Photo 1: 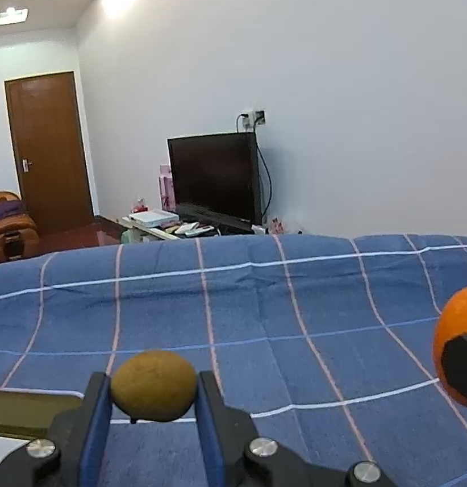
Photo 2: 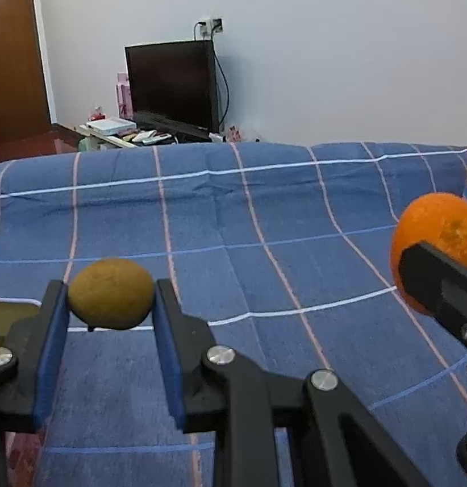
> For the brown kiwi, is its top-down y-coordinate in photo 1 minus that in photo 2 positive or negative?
positive
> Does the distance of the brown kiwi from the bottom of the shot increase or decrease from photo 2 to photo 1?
decrease
